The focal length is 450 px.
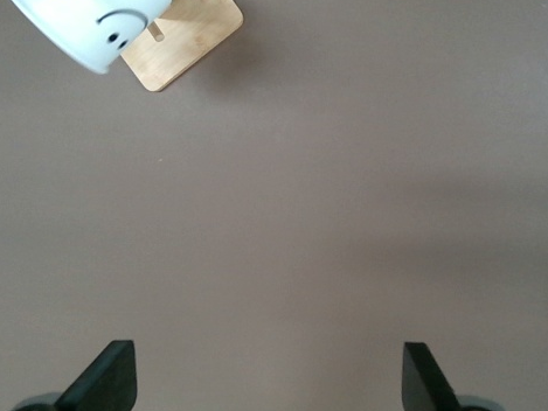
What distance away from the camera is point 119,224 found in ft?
2.140

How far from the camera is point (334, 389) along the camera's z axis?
66.0 cm

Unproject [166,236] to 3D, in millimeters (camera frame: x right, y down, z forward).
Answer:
(-151, 43, 648)

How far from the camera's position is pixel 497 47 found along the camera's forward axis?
0.555m

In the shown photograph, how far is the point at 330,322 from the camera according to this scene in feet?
2.111

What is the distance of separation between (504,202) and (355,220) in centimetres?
19.9

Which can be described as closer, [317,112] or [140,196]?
[317,112]

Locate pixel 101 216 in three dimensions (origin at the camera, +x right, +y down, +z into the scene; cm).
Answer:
(-24.4, 1.5, 65.3)

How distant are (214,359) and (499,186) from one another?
46.9 cm

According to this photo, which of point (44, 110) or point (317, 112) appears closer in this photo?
point (317, 112)

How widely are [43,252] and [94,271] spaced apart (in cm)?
7.8

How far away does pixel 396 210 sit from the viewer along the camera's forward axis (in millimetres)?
605

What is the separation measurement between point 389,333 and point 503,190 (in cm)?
25.0

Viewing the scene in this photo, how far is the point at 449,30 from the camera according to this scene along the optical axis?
55.8cm

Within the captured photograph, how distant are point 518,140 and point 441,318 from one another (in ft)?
0.861

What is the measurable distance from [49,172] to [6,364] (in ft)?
1.016

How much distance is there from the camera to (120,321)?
0.678 meters

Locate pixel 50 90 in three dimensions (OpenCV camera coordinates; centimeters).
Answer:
(-30.5, -15.8, 63.0)

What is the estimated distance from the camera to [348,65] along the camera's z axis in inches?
22.83

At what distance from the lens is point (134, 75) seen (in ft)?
2.011

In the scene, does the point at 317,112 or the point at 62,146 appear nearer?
the point at 317,112
